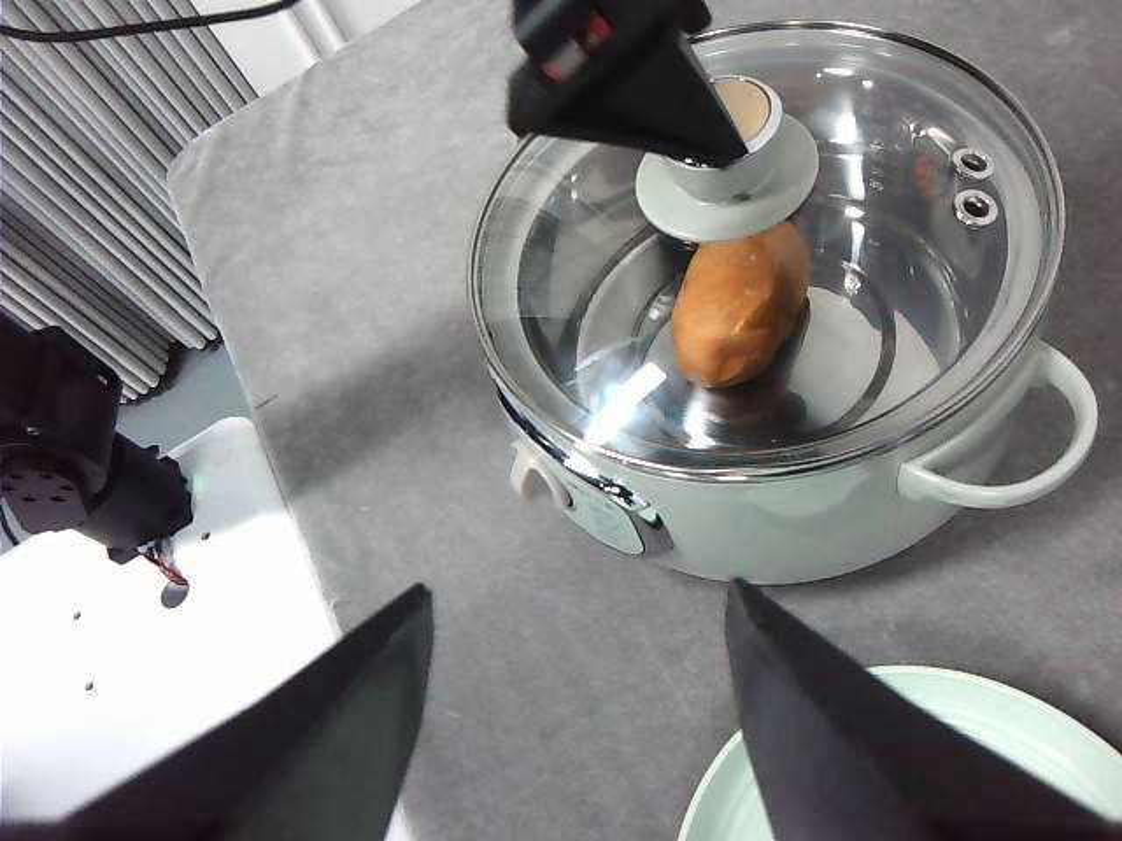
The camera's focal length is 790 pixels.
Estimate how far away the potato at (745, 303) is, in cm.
38.8
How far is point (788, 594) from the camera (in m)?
0.39
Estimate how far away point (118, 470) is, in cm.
47.0
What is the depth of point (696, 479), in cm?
29.1
